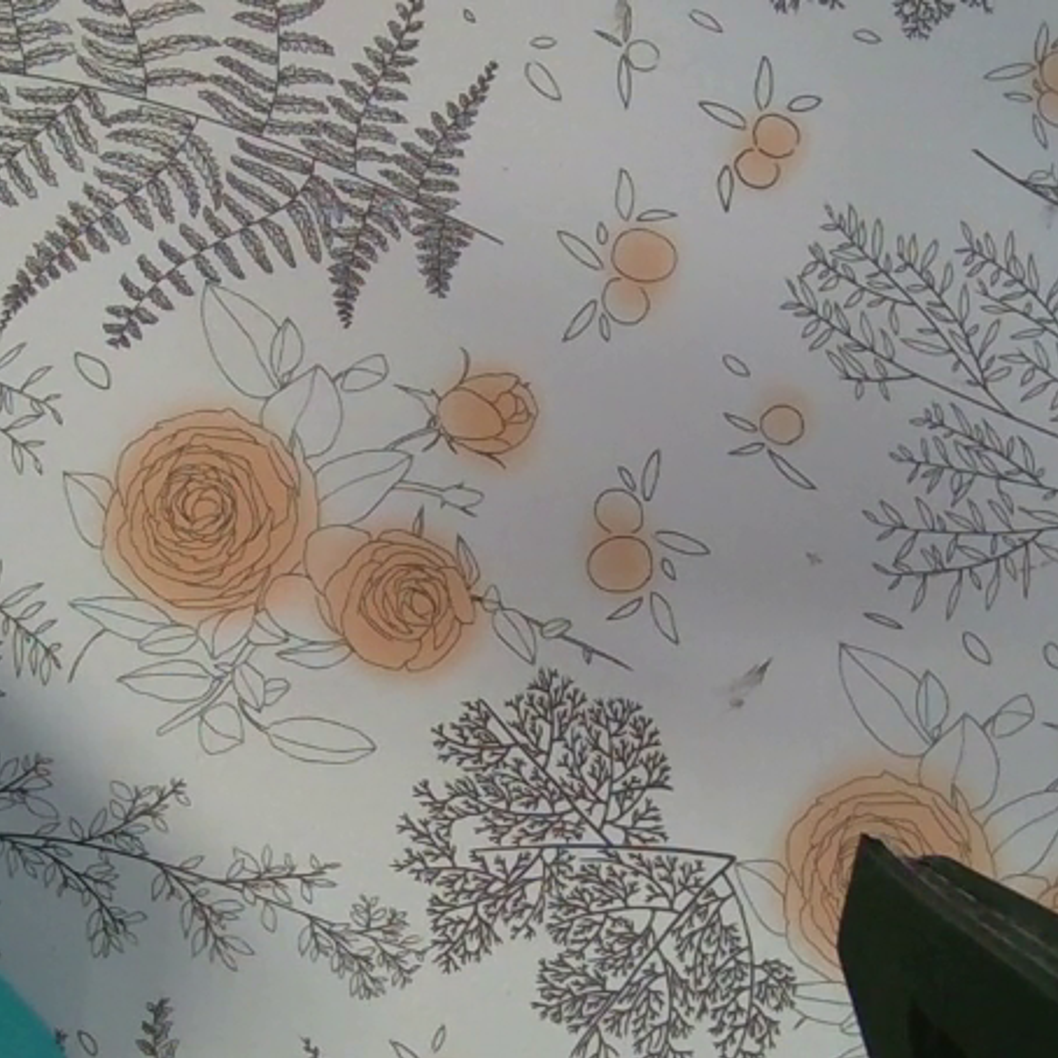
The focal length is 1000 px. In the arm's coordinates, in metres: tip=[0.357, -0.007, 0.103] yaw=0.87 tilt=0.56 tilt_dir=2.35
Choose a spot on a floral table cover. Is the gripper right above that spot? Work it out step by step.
Floral table cover: at (420, 471)
Spot straight below the gripper: (384, 806)
Gap right in the picture ≈ 0.008 m
Gap up in the picture ≈ 0.064 m
Picture right, in the arm's axes = (cos(yaw), sin(yaw)) = (cos(0.87), sin(0.87)) = (0.645, 0.764)
Picture up, in the arm's axes = (-sin(yaw), cos(yaw)) = (-0.764, 0.645)
Move = gap right × picture right + gap up × picture up = 0.008 × (0.645, 0.764) + 0.064 × (-0.764, 0.645) = (-0.044, 0.047) m
New position = tip + move = (0.357, -0.007) + (-0.044, 0.047) = (0.313, 0.040) m
Length of the move = √((-0.044)² + 0.047²) = 0.064 m
Lined up (within 0.02 m)? 0.064 ≥ 0.02, so no
